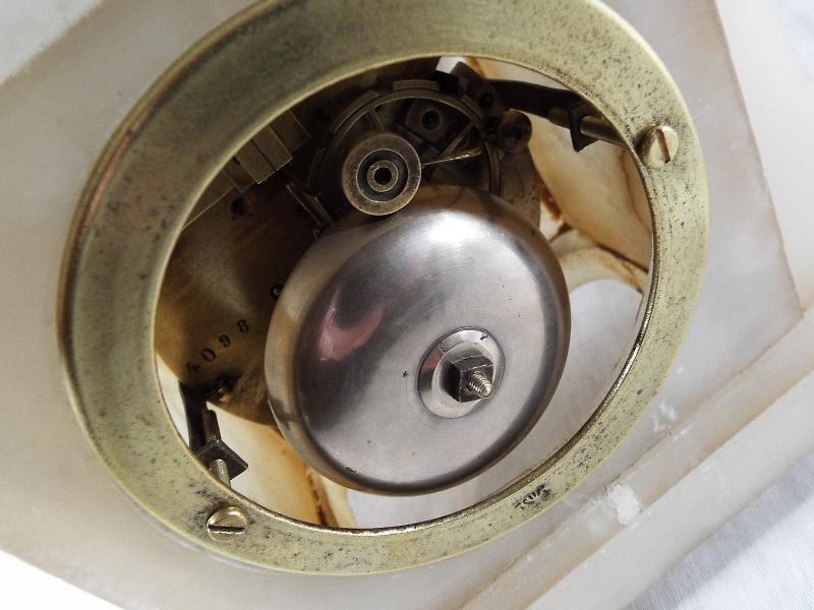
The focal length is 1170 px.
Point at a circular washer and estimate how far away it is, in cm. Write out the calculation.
Pixel: (381, 174)
Edges: (360, 210), (400, 136)
Apparent size = √((400 - 360)² + (210 - 136)²) = 84 px
Actual size ≈ 1.2 cm
Distance from the camera = focal length × actual size / apparent size = 1170 × 1.2 / 84 = 16.7 cm
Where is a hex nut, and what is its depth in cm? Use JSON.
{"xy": [465, 375], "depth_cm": 17.0}
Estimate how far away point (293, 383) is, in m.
0.172
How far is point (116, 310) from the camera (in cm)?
14.7
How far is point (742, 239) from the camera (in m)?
0.193
